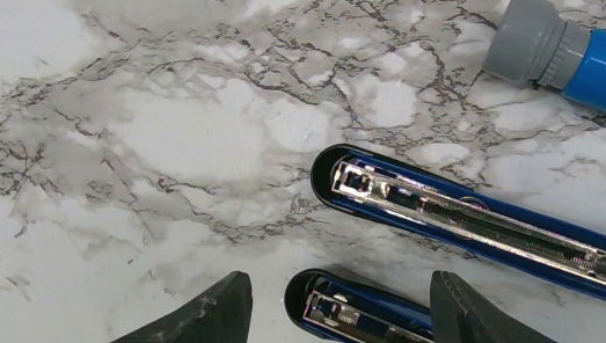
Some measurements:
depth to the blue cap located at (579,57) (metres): 0.179
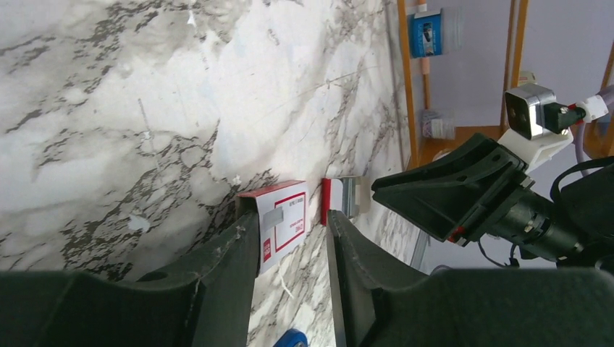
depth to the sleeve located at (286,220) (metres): 0.181
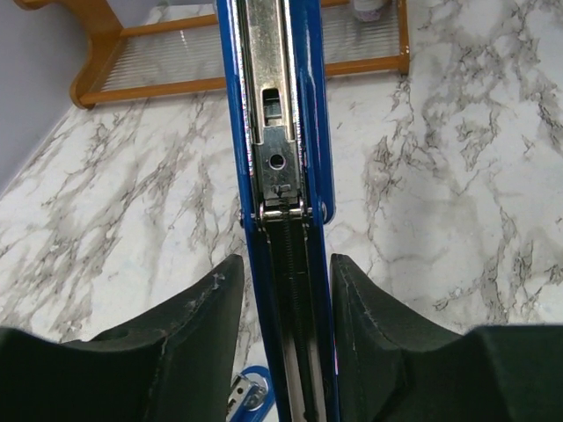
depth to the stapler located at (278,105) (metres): 0.111
